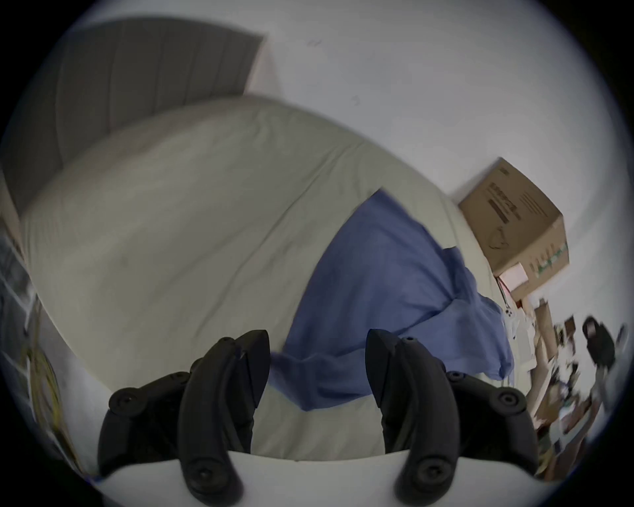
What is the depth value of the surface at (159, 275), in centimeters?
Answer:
13.5 centimeters.
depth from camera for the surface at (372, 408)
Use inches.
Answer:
5.8 inches.
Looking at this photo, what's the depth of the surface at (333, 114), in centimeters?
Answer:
83.1 centimeters.
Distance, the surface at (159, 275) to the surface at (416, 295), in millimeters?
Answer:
332 millimeters.
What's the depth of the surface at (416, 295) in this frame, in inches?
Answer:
10.3 inches.
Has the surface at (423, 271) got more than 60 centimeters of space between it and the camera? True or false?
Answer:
False.
